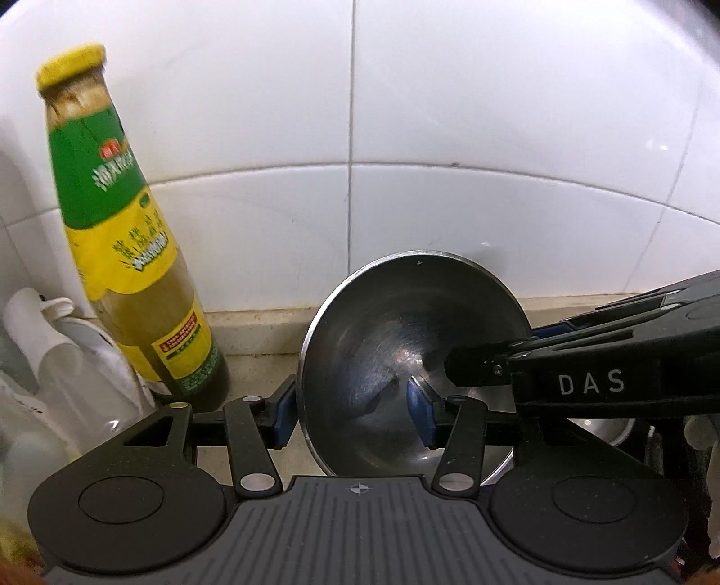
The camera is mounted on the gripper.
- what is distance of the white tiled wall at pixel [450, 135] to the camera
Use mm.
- 184 millimetres.
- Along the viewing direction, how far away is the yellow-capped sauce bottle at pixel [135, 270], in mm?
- 141 millimetres.
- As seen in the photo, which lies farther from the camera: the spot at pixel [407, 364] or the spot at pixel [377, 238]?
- The spot at pixel [377, 238].
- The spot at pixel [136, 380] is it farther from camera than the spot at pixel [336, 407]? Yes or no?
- Yes.
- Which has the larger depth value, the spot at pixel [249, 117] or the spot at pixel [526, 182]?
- The spot at pixel [526, 182].
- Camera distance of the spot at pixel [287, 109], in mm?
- 165 millimetres.
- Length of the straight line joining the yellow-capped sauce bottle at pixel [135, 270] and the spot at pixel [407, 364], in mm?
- 142 millimetres.
